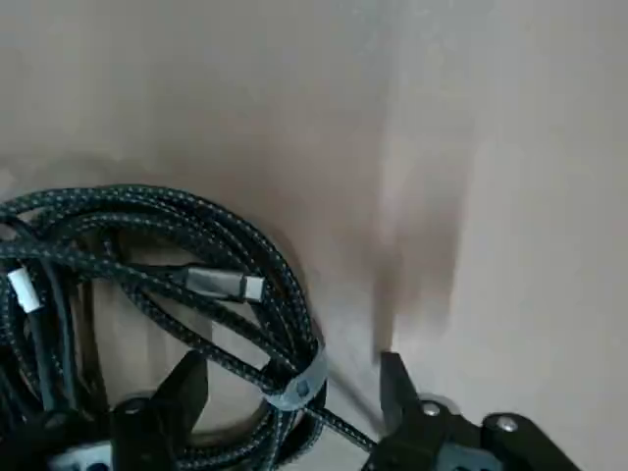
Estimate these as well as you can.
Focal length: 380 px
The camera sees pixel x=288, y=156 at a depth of 13.9 cm.
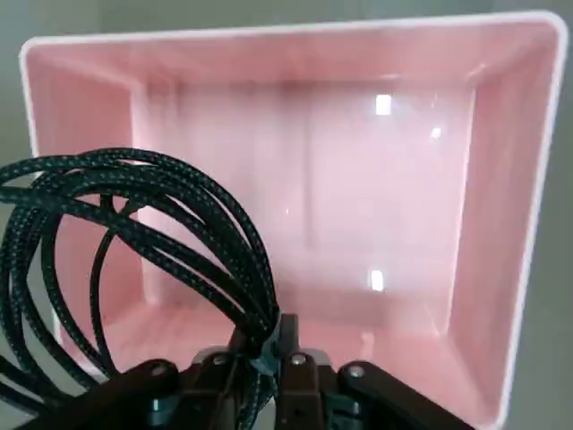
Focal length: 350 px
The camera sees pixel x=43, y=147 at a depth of 24.9 cm.
